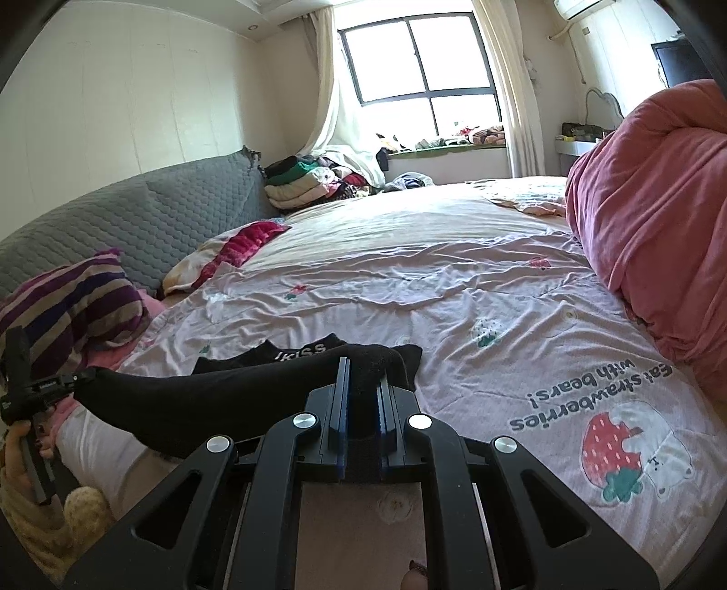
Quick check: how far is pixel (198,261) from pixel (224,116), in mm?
A string stretched from pixel (198,261) to pixel (224,116) would measure 1604 mm.
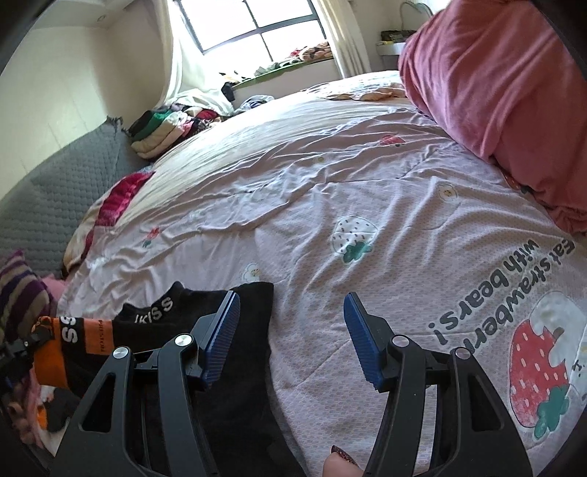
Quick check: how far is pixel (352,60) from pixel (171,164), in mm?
A string stretched from pixel (352,60) to pixel (171,164) would measure 2315 mm.
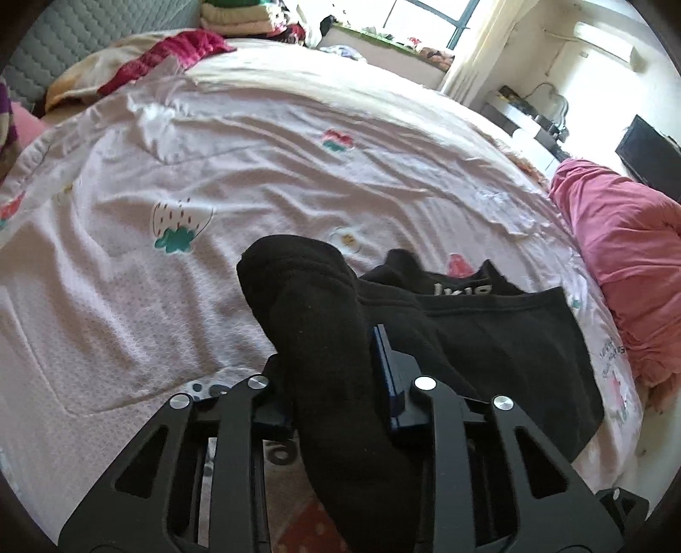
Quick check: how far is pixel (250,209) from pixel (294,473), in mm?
A string stretched from pixel (250,209) to pixel (294,473) would measure 205 mm.
